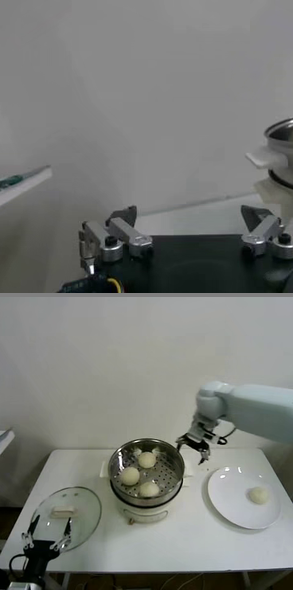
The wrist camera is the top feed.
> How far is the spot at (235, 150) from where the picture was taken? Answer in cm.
71.0 centimeters.
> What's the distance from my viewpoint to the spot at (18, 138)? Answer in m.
0.731 meters.
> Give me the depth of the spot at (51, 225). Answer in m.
0.782 meters.
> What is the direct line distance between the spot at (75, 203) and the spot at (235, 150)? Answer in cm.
47.5 centimeters.
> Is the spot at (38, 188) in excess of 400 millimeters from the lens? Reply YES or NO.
YES.
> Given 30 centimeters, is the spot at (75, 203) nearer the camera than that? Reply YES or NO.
NO.
